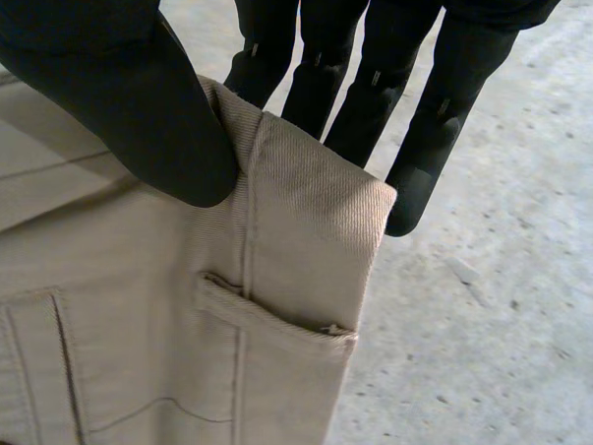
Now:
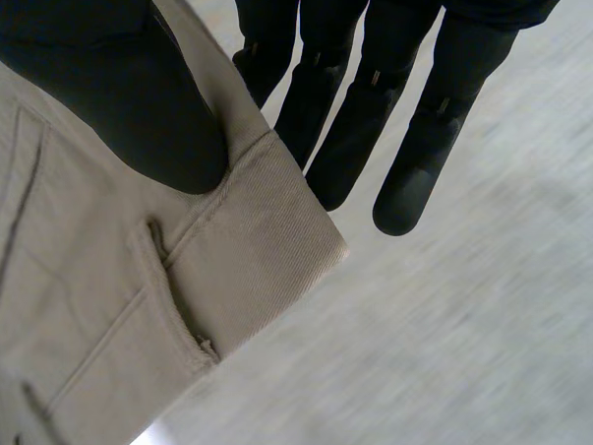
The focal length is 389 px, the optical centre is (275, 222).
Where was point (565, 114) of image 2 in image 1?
[485, 193]
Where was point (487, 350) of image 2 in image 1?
[387, 422]
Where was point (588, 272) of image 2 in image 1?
[487, 350]
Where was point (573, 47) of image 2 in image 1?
[498, 128]
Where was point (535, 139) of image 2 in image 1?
[455, 214]
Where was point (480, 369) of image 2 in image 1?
[379, 440]
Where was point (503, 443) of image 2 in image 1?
out of view
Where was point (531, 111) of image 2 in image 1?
[455, 186]
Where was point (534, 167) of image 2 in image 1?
[451, 242]
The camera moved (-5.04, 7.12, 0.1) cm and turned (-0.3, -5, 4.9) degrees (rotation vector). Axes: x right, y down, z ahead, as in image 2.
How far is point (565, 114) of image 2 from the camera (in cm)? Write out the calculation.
Match in image 1: (485, 193)
Lens distortion: small
With the camera's turn undone = (485, 193) rotated by (0.3, 5, -4.9) degrees = (528, 169)
Disparity in y = 169 − 114 = 55 px
Pixels from centre = 169 − 222 = -53 px
Depth = (focal length × move down − pixels from centre × move ahead) ÷ disparity = (389 × 7.12 − (-53) × 0.1) ÷ 55 = (2769.68 − (-5.3)) ÷ 55 = 2774.98 ÷ 55 = 50.5 cm
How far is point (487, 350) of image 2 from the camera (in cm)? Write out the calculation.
Match in image 1: (387, 422)
Lens distortion: small
With the camera's turn undone = (387, 422) rotated by (0.3, 5, -4.9) degrees = (442, 414)
Disparity in y = 414 − 350 = 64 px
Pixels from centre = 414 − 222 = 192 px
Depth = (focal length × move down − pixels from centre × move ahead) ÷ disparity = (389 × 7.12 − 192 × 0.1) ÷ 64 = (2769.68 − 19.2) ÷ 64 = 2750.48 ÷ 64 = 43.0 cm
